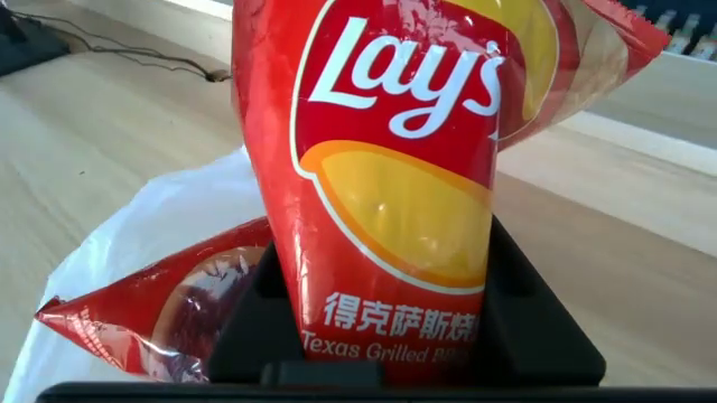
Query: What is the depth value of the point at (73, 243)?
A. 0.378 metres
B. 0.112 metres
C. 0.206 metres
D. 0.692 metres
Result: A
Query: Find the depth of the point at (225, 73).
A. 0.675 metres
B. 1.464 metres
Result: A
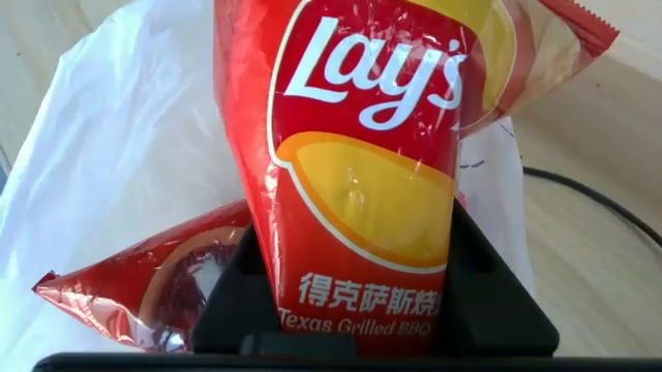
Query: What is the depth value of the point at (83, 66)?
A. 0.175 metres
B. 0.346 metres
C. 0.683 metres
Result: A
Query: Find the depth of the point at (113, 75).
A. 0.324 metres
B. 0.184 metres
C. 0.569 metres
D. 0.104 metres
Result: B
